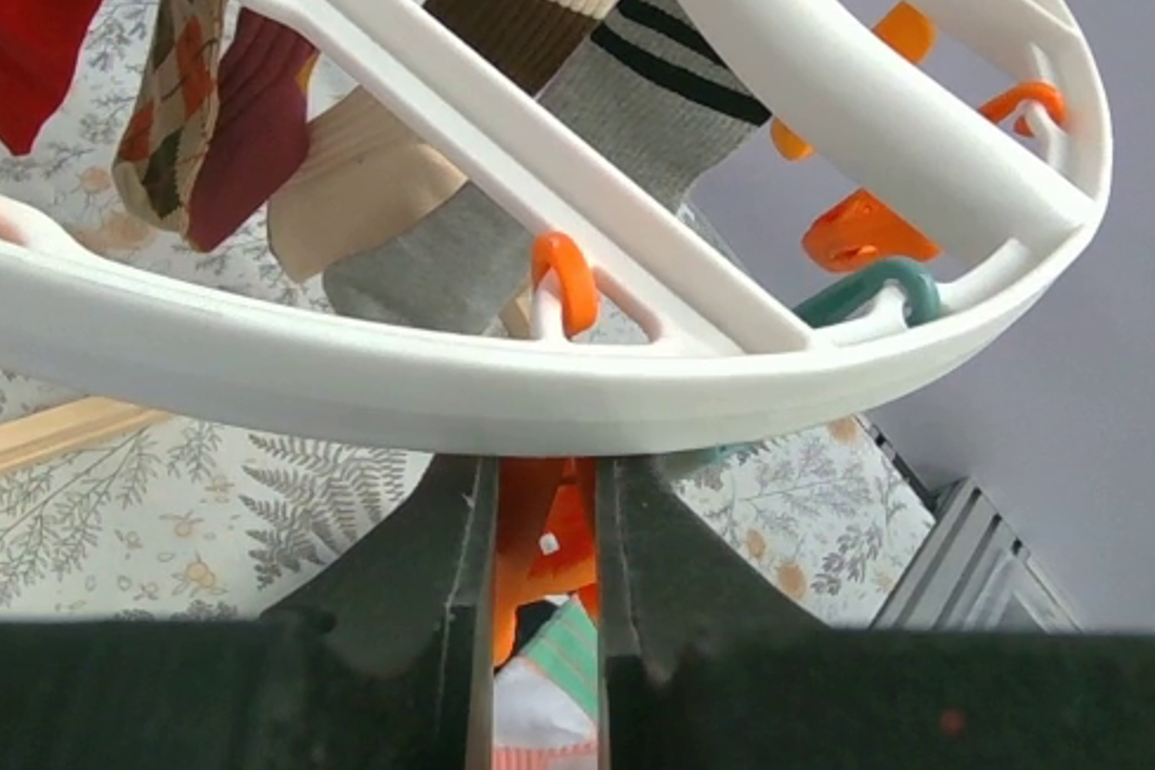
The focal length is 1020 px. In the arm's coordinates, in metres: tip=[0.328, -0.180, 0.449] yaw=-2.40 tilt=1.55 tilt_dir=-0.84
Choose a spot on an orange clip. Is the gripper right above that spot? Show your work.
Orange clip: at (537, 546)
Going straight down, the gripper lands at: (554, 419)
Error right in the image ≈ -0.005 m
Error up in the image ≈ -0.022 m
Image right, in the arm's axes = (cos(yaw), sin(yaw)) = (cos(-2.40), sin(-2.40)) = (-0.737, -0.675)
Image up, in the arm's axes = (-sin(yaw), cos(yaw)) = (0.675, -0.737)
Move = error right × image right + error up × image up = -0.005 × (-0.737, -0.675) + (-0.022) × (0.675, -0.737) = (-0.011, 0.020) m
Goal = tip + move = (0.328, -0.180) + (-0.011, 0.020) = (0.317, -0.160) m
Length of the move = √((-0.011)² + 0.020²) = 0.023 m
Lined up (within 0.02 m)? 0.023 ≥ 0.02, so no
